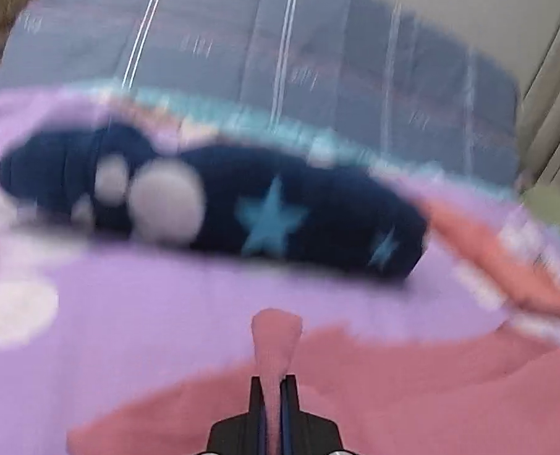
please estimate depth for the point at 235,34 0.771m
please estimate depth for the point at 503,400 0.203m
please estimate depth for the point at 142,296 0.233m
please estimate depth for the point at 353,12 0.898m
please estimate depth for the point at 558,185 1.230m
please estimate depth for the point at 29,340 0.175m
